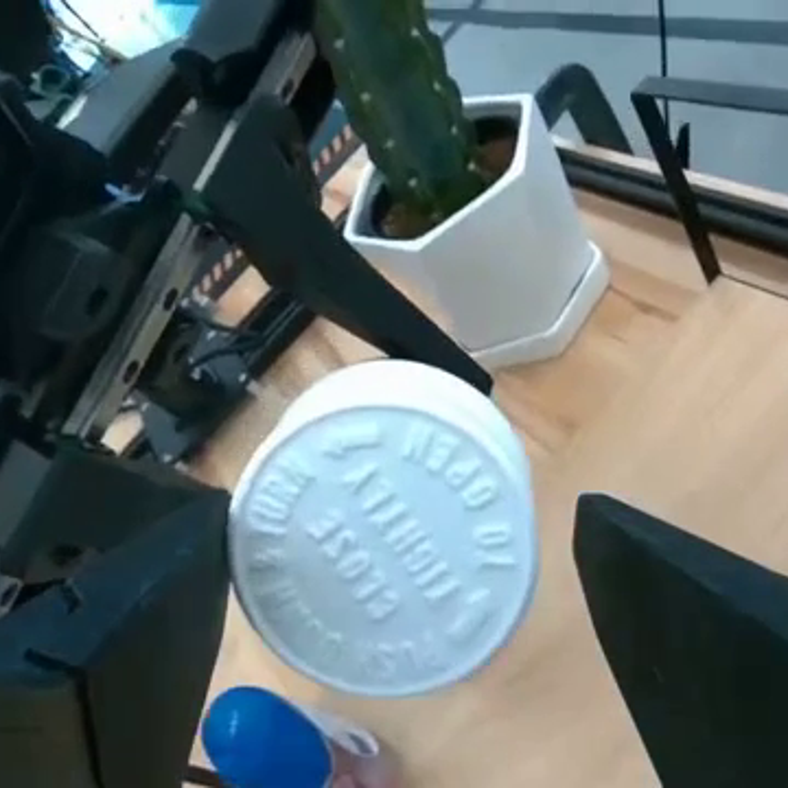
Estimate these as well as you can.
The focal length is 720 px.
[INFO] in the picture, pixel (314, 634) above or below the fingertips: Below
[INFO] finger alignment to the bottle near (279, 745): Left: 39 millimeters, down: 187 millimeters
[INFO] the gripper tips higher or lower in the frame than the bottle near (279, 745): Higher
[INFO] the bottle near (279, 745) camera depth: 302 millimeters
